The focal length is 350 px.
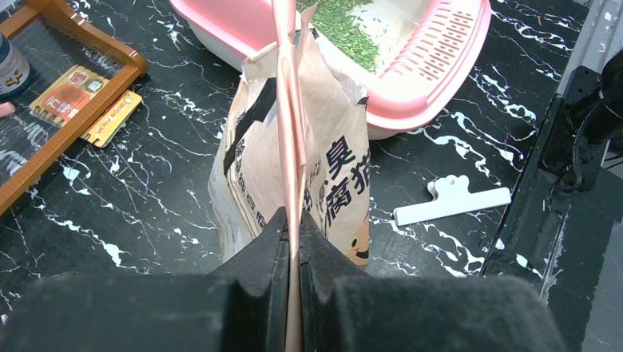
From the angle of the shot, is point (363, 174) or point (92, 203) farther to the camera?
point (92, 203)

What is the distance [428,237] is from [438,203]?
4.1 centimetres

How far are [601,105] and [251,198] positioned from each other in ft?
1.529

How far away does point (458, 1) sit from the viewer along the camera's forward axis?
1.394 ft

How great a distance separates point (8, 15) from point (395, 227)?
57.2 centimetres

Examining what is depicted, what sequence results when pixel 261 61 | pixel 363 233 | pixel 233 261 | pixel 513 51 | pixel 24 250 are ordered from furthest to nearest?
1. pixel 513 51
2. pixel 24 250
3. pixel 363 233
4. pixel 261 61
5. pixel 233 261

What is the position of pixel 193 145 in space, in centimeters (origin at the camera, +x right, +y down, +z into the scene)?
(-14.2, -3.7, 41.2)

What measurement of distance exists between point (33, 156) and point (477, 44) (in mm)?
519

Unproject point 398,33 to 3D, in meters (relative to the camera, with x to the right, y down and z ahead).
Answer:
(0.129, -0.212, 0.513)

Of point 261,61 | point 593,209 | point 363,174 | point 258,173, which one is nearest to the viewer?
point 258,173

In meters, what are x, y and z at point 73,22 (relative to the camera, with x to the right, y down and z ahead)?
(-0.293, -0.188, 0.409)

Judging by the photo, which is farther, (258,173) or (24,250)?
(24,250)

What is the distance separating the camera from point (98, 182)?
14.99 inches

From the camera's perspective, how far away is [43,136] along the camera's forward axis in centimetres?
39.0

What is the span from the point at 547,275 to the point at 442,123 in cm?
21.8

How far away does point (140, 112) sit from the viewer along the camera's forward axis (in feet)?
1.378

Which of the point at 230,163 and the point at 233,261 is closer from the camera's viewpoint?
the point at 233,261

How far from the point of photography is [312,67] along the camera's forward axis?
18.2 centimetres

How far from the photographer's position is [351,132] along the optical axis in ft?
0.718

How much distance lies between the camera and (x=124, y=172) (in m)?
0.389

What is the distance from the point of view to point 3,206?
13.39 inches

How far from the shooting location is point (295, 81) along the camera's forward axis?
12.6 cm

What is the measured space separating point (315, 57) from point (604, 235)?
17.73 inches
